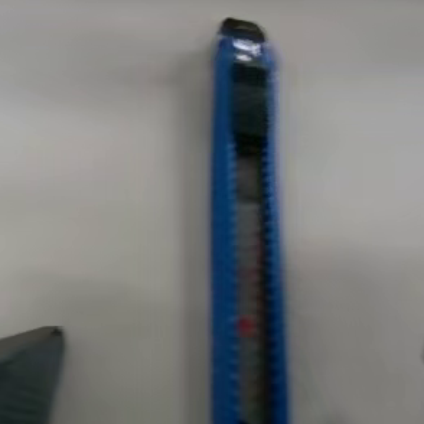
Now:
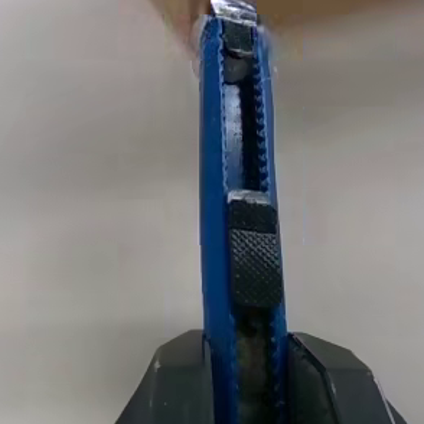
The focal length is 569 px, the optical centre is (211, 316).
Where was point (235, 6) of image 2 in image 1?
moved
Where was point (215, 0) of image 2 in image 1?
moved
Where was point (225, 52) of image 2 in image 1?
moved
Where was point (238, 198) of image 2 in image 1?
moved
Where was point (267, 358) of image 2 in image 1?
on the gripper
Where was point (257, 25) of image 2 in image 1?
moved
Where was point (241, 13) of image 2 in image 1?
moved
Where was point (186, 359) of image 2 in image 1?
on the gripper
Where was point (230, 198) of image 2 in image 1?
moved
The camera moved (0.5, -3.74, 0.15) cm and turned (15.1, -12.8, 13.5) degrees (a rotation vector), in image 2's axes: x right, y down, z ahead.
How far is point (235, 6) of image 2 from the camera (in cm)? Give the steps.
In image 1: it moved, so can't triangulate
Depth ≈ 11.8 cm
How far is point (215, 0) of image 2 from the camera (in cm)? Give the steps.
In image 1: it moved, so can't triangulate
Depth ≈ 11.9 cm
